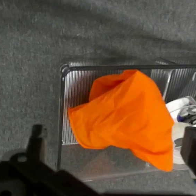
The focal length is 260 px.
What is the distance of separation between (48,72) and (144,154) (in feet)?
0.427

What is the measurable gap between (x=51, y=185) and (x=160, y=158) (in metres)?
0.189

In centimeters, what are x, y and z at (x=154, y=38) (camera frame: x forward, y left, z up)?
(29.4, -6.1, 6.6)

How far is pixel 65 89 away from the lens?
0.913 feet

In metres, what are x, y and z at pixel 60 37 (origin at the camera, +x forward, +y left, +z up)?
(0.259, 0.039, 0.061)

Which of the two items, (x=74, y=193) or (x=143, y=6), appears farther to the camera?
(x=143, y=6)

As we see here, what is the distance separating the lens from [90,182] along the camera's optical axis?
1.185ft

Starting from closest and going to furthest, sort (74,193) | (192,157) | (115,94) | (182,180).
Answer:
(74,193) → (192,157) → (115,94) → (182,180)

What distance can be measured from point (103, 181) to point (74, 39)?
0.690ft

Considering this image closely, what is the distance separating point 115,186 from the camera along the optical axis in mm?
380

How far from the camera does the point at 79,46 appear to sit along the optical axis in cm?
27.0

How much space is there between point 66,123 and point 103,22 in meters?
0.118

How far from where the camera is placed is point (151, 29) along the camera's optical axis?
11.31 inches

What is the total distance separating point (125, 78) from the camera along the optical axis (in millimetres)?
241

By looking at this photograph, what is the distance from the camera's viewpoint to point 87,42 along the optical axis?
271 millimetres

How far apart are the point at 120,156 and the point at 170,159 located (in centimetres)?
6.1

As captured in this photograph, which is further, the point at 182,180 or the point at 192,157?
the point at 182,180

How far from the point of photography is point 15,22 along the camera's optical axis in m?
0.238

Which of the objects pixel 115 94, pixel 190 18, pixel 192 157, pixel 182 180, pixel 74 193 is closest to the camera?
pixel 74 193

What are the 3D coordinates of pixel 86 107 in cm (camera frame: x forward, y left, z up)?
(25.7, 1.2, -1.0)

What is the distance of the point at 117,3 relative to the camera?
0.259 meters

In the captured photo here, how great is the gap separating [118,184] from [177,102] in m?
0.162

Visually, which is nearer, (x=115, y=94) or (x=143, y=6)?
(x=115, y=94)
